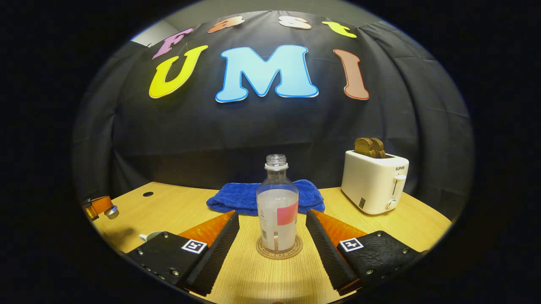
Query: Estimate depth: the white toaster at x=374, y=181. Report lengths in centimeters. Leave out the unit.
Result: 23.0
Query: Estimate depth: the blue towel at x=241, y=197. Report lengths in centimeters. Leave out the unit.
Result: 35.6
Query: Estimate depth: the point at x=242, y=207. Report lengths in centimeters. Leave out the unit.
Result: 31.3
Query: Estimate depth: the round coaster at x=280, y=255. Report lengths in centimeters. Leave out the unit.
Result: 17.2
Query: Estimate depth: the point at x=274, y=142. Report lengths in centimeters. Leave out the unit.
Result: 42.9
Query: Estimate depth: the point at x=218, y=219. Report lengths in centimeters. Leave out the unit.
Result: 11.6
